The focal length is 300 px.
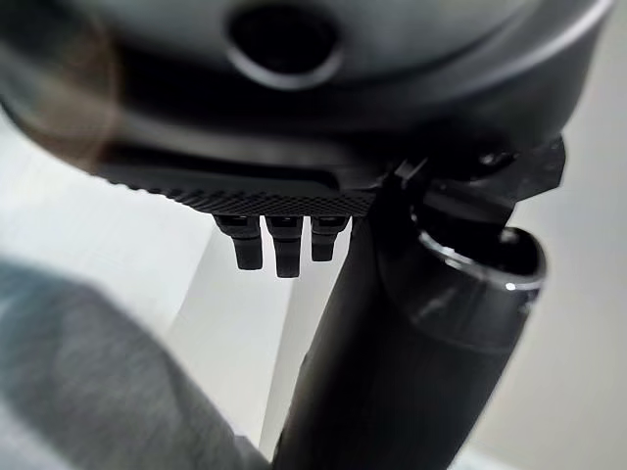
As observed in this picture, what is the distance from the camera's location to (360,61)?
4.7 cm

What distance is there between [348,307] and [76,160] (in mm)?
72

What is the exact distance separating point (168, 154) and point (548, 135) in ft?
0.252

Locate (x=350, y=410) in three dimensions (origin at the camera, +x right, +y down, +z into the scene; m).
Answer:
(0.005, 0.040, 0.073)

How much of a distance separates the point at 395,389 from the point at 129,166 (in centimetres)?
7.6

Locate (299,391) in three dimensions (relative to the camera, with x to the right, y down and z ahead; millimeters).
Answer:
(-9, 45, 92)

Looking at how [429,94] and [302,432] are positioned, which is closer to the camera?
[429,94]

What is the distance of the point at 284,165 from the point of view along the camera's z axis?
6.4 cm

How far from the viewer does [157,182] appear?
0.068m

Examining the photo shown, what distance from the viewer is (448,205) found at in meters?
0.064

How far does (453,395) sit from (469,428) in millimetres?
16

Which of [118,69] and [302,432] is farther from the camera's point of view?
[302,432]

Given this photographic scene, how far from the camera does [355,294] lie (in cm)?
7.4

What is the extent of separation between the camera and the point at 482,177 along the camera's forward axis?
0.062 meters

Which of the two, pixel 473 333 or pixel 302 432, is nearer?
pixel 473 333

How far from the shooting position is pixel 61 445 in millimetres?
141

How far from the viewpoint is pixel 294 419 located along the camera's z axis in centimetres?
9.0

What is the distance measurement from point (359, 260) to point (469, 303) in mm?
26

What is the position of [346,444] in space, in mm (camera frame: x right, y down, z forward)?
(5, 49, 74)

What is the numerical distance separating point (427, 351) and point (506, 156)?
0.142ft

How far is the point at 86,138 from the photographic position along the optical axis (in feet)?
0.205
